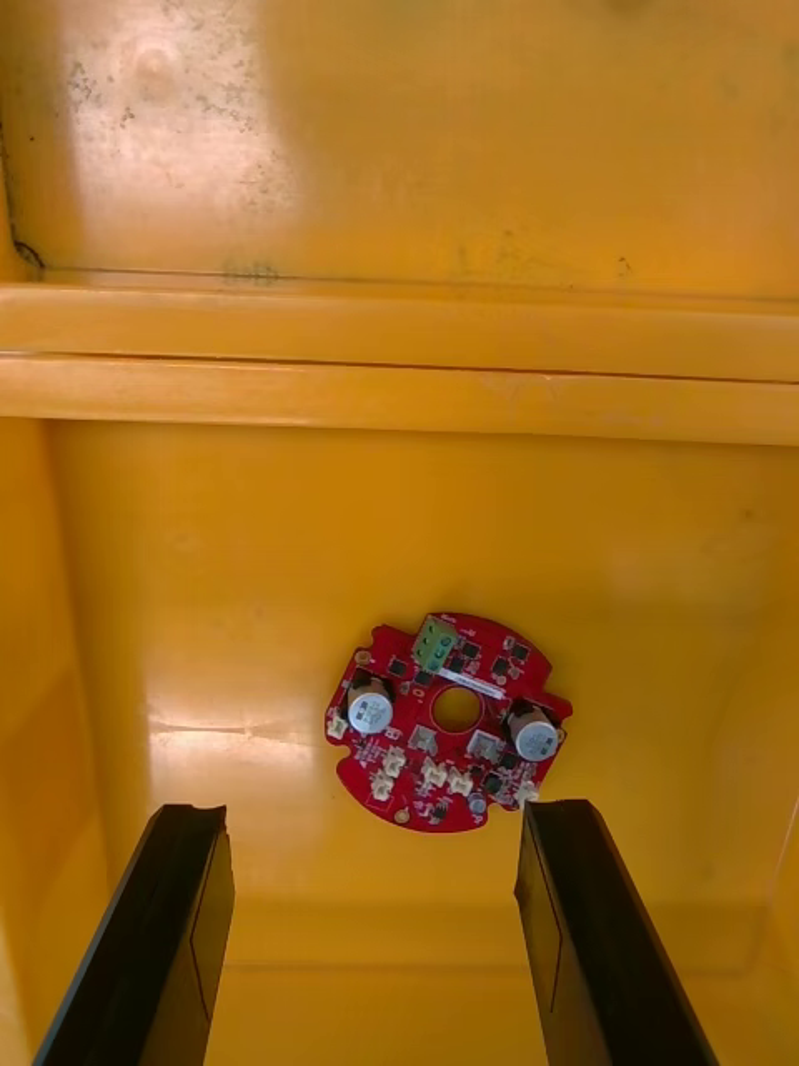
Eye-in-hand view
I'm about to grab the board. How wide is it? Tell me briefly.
Something like 9.0 cm.
